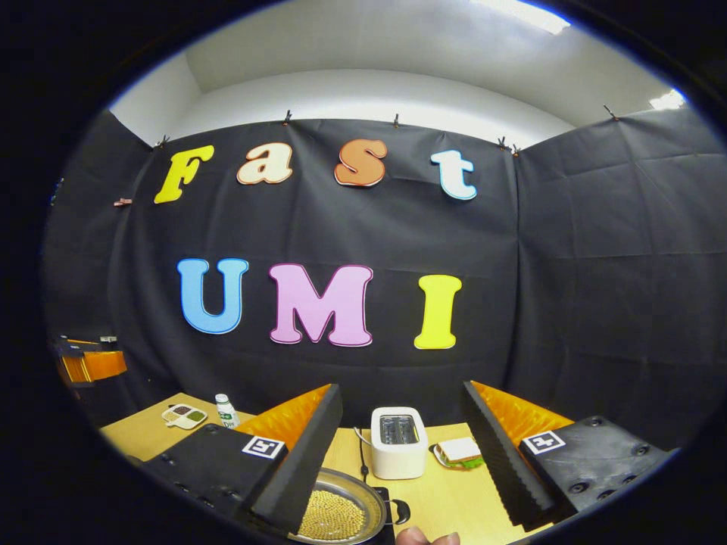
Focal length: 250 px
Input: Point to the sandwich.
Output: column 459, row 452
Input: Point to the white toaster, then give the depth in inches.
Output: column 397, row 443, 16 inches
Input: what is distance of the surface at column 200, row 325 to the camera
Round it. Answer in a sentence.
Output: Relative to the camera, the surface at column 200, row 325 sits at a depth of 32 inches.
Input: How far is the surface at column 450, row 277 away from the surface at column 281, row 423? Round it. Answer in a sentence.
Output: The Euclidean distance from the surface at column 450, row 277 to the surface at column 281, row 423 measures 36 inches.
